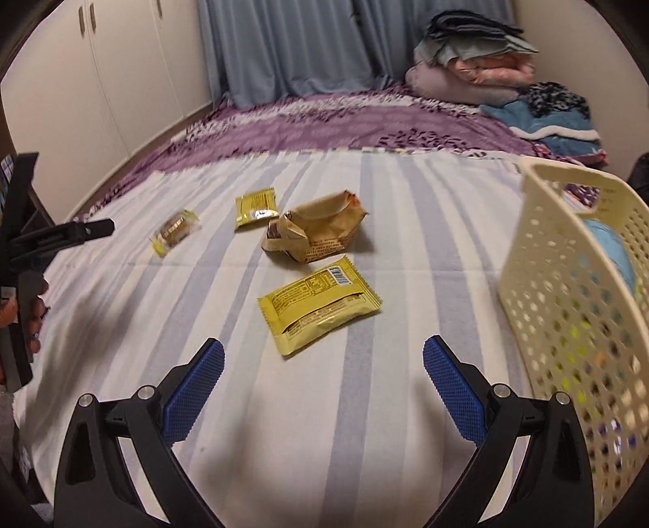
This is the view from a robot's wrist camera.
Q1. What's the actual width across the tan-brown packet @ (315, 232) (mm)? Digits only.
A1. 50

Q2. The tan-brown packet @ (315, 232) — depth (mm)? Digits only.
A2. 207

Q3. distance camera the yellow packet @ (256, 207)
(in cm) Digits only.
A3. 27.6

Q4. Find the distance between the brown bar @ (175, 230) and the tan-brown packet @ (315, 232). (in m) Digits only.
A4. 0.188

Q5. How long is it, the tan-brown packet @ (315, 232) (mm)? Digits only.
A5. 94

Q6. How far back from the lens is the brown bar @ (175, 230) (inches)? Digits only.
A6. 10.6

